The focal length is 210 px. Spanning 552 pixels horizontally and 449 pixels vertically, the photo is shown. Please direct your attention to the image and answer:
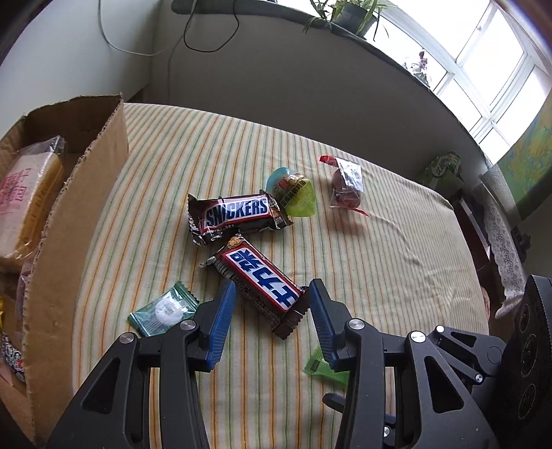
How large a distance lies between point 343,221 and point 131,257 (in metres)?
0.198

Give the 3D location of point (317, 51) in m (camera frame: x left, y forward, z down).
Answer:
(-0.126, 0.425, -0.491)

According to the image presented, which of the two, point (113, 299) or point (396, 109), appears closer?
point (113, 299)

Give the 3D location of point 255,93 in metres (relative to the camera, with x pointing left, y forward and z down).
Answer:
(0.050, 0.540, -0.406)

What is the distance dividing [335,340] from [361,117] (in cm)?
72.2

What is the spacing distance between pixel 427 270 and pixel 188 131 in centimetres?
34.7

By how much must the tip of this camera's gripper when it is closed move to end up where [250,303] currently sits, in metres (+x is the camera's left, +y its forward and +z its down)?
(0.014, 0.008, 0.016)

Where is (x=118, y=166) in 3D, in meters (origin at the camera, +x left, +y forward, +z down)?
(0.138, 0.149, -0.056)

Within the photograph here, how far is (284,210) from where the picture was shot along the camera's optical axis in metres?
0.183

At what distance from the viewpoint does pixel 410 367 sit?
5.1 centimetres

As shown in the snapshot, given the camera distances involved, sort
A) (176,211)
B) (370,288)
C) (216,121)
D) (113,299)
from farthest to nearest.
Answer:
1. (216,121)
2. (370,288)
3. (176,211)
4. (113,299)

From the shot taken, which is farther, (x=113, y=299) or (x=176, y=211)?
(x=176, y=211)

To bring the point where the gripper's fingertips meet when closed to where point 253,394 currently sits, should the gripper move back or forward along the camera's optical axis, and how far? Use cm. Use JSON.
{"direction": "back", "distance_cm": 2.5}

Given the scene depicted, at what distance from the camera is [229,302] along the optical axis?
102 millimetres

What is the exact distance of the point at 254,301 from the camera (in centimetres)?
13.0

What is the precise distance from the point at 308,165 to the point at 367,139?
572mm

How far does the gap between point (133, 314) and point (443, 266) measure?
37.9 cm

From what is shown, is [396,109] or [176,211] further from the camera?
[396,109]

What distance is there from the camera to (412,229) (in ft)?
0.848

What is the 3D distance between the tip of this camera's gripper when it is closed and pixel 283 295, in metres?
0.012

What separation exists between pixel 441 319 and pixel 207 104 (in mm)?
756

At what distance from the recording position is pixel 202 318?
8.2 centimetres

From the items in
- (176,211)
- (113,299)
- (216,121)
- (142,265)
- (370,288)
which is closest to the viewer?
(113,299)

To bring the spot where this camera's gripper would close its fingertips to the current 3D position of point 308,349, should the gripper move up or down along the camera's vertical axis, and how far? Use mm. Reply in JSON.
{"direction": "down", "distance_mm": 52}

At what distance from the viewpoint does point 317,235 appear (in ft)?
0.631

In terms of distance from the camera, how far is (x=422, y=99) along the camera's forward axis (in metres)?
0.493

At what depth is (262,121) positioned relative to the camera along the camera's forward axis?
624mm
